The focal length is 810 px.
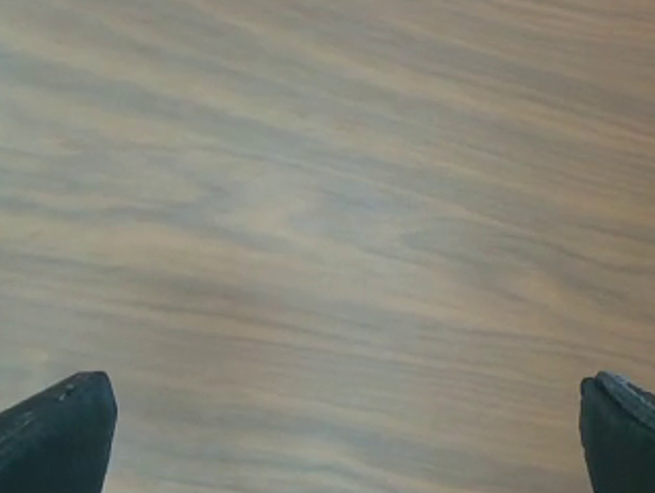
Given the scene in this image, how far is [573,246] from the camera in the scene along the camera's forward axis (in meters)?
0.395

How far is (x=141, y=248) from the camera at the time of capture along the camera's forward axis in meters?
0.365

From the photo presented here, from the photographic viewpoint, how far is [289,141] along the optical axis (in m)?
0.373

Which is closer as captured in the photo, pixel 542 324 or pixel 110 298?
pixel 110 298

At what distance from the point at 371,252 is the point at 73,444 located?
0.855 ft

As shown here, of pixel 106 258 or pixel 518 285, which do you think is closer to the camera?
pixel 106 258

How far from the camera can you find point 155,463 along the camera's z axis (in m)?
0.368

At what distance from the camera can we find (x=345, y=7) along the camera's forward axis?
1.230ft

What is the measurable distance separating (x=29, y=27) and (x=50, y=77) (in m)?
0.022

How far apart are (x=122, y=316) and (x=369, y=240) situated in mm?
118

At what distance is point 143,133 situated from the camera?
1.193 ft

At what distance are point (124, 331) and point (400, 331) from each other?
0.127 meters

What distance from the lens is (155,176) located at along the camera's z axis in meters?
0.365

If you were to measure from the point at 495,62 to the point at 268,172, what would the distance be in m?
0.119

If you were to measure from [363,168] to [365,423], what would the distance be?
12.0 cm

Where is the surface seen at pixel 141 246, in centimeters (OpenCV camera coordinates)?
(-8.3, 0.0, 36.5)

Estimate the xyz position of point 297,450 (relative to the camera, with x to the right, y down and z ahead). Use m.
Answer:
(-0.014, 0.096, 0.378)

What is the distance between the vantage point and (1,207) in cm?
35.5

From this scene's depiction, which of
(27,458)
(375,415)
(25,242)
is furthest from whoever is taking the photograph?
(375,415)

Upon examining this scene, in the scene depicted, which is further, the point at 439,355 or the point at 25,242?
the point at 439,355

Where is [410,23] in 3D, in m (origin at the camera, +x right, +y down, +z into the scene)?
(0.039, -0.103, 0.380)

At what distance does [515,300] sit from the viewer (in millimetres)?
391

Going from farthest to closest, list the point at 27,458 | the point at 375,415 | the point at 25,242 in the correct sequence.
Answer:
the point at 375,415, the point at 25,242, the point at 27,458
